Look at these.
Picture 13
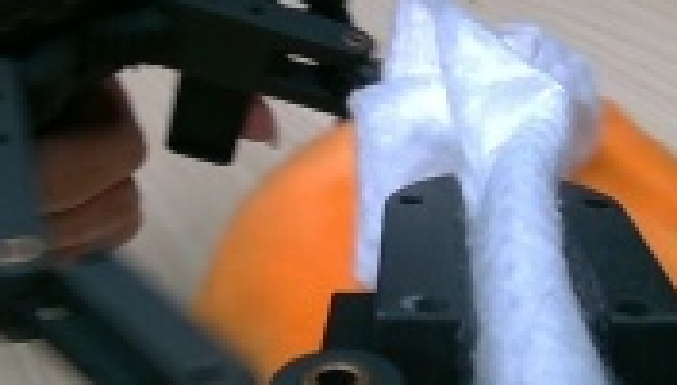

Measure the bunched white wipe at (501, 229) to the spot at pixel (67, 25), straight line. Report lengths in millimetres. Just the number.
120
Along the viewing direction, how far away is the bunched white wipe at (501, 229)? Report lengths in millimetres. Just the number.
91
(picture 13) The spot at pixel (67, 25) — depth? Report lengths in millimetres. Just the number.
178
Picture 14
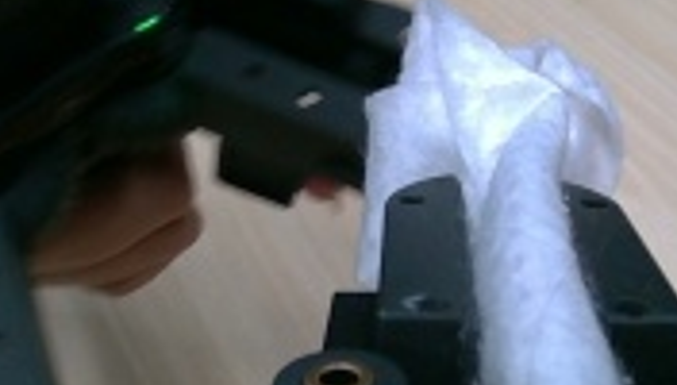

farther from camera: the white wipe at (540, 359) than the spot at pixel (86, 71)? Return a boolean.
false
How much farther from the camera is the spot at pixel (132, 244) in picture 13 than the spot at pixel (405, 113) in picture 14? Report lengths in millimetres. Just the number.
195
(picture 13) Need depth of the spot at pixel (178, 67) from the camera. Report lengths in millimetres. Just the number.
193
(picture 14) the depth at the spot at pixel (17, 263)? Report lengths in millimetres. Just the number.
125
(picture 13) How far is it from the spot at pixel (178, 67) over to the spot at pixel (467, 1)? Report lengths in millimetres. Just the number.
274
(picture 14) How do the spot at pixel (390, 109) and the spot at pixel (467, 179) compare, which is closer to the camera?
spot at pixel (467, 179)
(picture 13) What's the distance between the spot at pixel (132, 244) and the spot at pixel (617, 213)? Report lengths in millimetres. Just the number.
261
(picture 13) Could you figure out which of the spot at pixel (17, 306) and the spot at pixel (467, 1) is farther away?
spot at pixel (467, 1)
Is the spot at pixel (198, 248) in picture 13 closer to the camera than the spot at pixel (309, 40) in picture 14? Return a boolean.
false
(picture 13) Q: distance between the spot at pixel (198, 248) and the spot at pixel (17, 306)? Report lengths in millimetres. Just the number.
181
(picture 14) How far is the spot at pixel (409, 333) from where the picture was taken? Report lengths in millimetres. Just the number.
76
